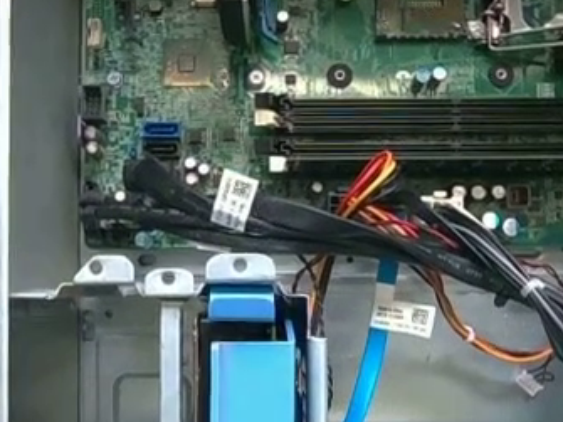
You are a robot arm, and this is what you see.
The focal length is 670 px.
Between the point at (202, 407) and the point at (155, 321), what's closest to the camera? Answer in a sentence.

Between the point at (202, 407) and the point at (155, 321), the one that comes first in depth is the point at (202, 407).

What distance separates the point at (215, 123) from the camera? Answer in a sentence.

Looking through the camera, the point at (215, 123) is about 0.313 meters away.

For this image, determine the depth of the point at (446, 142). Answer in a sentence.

The camera sees the point at (446, 142) at a depth of 0.308 meters.

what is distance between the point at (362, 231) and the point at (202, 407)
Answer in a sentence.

Between the point at (362, 231) and the point at (202, 407), the distance is 0.097 meters.

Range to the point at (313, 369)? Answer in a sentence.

The distance from the camera to the point at (313, 369) comes out to 0.175 meters.

